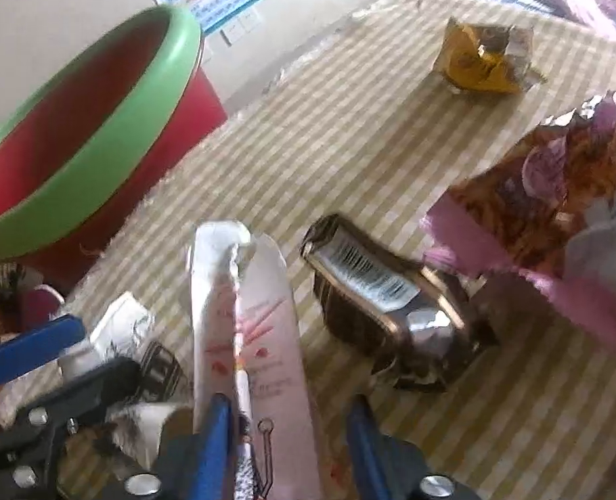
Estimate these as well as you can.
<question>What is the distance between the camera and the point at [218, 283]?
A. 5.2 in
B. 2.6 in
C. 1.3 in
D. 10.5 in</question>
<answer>A. 5.2 in</answer>
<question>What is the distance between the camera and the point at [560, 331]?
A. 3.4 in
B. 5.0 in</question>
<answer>B. 5.0 in</answer>
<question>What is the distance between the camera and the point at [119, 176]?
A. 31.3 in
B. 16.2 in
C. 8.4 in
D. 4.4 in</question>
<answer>C. 8.4 in</answer>
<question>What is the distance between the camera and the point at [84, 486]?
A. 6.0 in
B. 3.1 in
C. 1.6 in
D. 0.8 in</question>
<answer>A. 6.0 in</answer>
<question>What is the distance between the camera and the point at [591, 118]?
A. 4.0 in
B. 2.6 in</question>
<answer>A. 4.0 in</answer>
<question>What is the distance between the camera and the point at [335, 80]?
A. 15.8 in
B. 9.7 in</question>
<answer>B. 9.7 in</answer>
